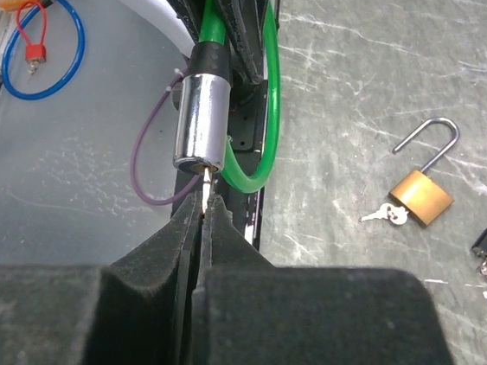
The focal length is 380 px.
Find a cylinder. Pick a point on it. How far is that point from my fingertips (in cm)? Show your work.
Where the fingertips would meet: at (205, 203), depth ≈ 14.9 cm
Cylinder: at (206, 87), depth ≈ 15.7 cm
Forward = object depth - fingertip depth = 15.7 - 14.9 = 0.8 cm
Right of the fingertips ≈ 0.0 cm
Down from the fingertips ≈ -4.7 cm
Distance = √(forward² + right² + down²) = √(0.8² + 0.0² + (-4.7)²) = 4.8 cm
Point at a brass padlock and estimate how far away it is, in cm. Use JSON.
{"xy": [418, 194], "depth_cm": 44.6}
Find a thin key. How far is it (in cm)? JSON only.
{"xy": [381, 214], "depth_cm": 46.3}
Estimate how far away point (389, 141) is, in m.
0.492
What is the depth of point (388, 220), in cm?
45.9
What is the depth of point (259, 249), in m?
0.487
